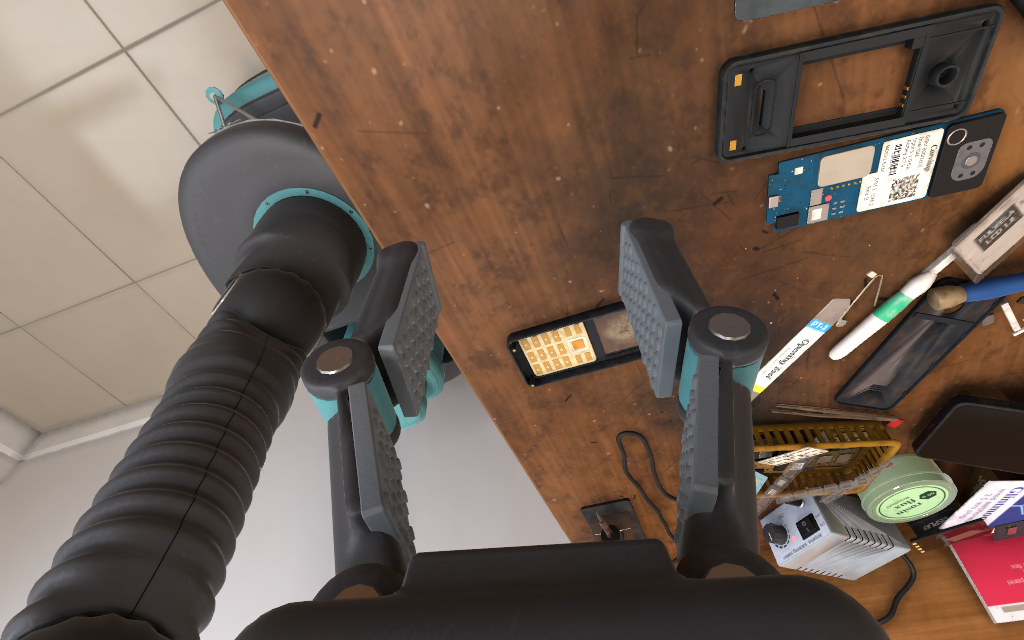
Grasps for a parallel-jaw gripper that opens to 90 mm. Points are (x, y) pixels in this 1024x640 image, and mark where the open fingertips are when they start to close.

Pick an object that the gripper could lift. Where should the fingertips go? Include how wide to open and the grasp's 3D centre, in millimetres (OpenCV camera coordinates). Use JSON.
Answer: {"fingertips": [[868, 297], [902, 313]], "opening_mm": 32, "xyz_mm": [249, -10, 331]}

